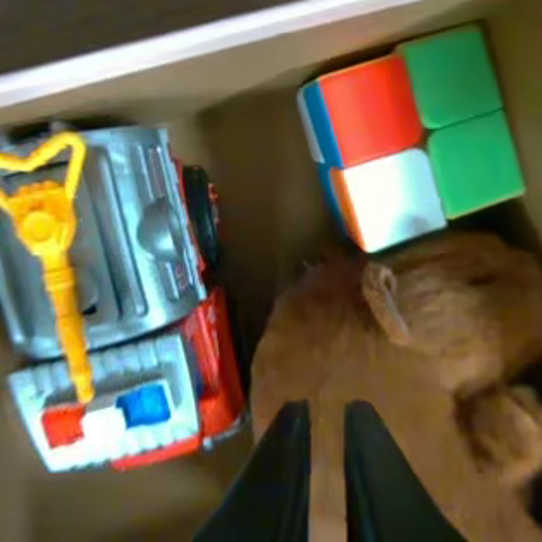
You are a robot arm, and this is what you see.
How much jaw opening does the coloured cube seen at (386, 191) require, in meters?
~0.026 meters

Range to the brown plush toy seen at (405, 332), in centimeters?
~14.4 centimeters

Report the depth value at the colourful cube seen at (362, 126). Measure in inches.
~5.9 inches

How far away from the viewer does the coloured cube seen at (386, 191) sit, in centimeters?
~15.2 centimeters

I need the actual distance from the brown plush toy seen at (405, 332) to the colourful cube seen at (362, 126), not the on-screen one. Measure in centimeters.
~5.5 centimeters

